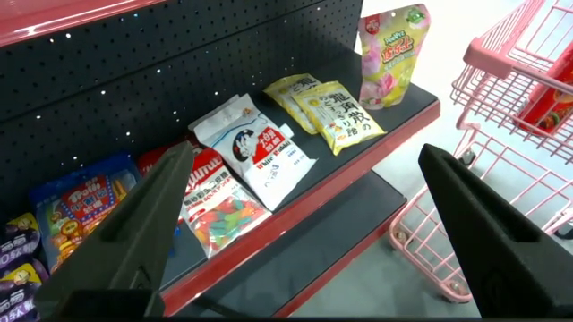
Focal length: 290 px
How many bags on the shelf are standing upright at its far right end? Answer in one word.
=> One
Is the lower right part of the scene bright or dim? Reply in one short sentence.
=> The lower right part of the scene is fairly bright.
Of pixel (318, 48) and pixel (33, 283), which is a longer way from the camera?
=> Pixel (318, 48)
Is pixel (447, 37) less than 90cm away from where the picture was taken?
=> No
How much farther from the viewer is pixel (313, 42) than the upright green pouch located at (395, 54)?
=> About 12.6cm
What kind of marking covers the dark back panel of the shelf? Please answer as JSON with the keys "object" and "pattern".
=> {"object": "shelf back panel", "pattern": "rows of small holes"}
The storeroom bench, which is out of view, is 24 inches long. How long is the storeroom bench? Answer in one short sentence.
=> The storeroom bench is 24 inches long.
